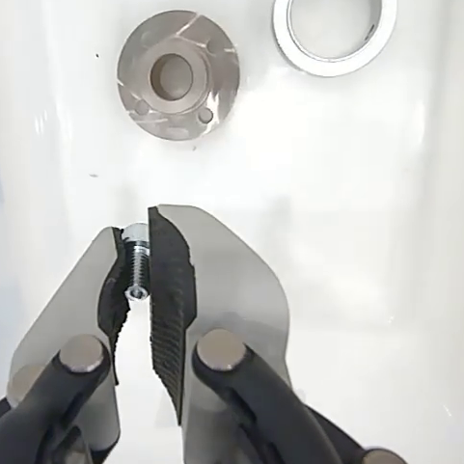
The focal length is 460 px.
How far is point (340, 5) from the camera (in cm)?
19.1
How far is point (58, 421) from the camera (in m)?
0.076
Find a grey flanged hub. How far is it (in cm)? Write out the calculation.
Pixel: (177, 75)
Endpoints: (178, 11), (178, 140)
Size in the image = 140 - 11 = 129 px
Actual size ≈ 5.5 cm
Distance = focal length × actual size / size in the image = 460 × 5.5 / 129 = 19.6 cm
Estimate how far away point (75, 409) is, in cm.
8.0
